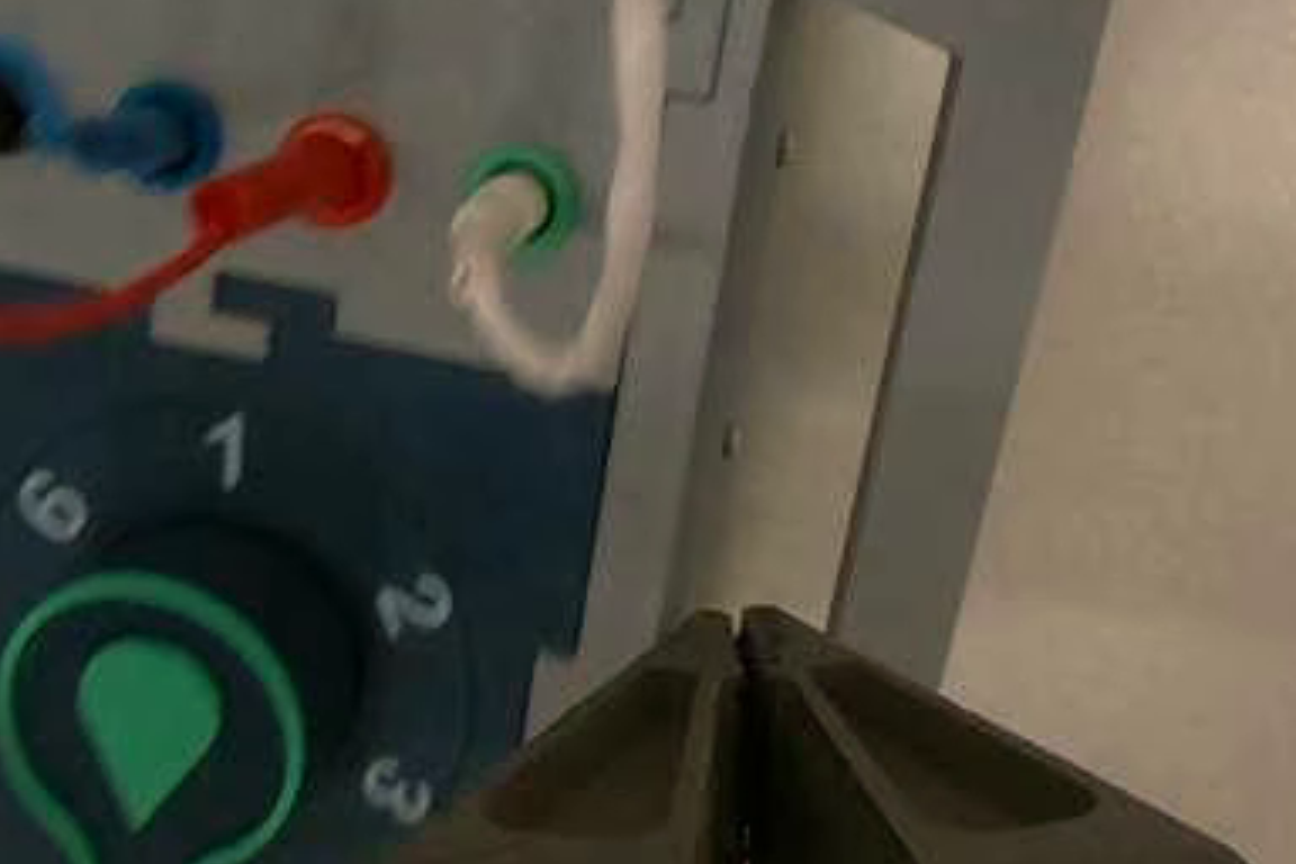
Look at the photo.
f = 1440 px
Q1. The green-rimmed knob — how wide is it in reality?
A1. 4.2 centimeters.

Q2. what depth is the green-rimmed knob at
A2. 17.7 centimeters.

